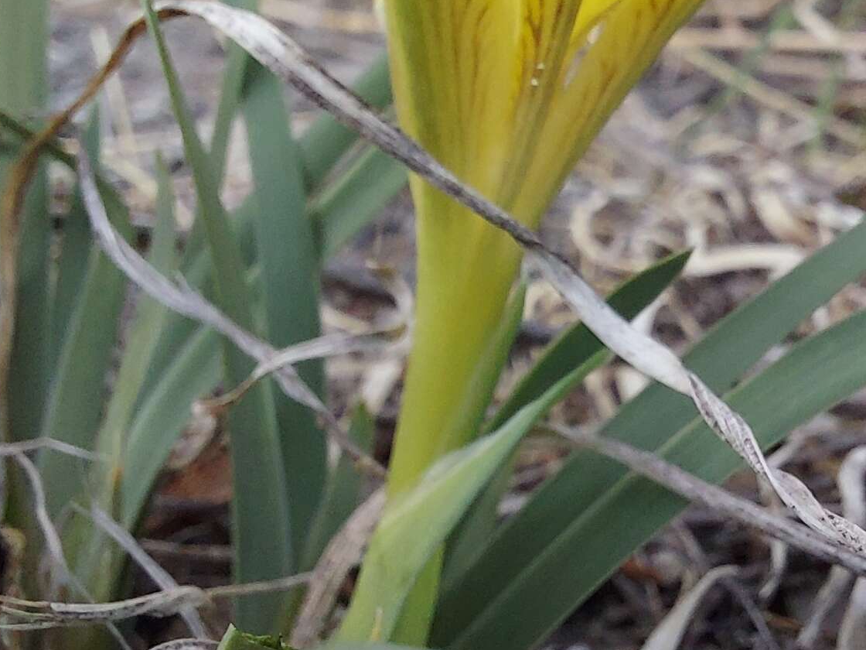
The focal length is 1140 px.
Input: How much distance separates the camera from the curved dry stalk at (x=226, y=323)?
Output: Roughly 13 centimeters
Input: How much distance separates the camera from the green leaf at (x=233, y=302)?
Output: Roughly 13 centimeters
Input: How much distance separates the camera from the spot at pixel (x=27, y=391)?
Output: Roughly 15 centimeters
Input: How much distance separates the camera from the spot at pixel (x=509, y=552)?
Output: Roughly 14 centimeters
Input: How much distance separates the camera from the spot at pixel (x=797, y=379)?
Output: Roughly 12 centimeters
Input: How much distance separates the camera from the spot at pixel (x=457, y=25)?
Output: Roughly 11 centimeters
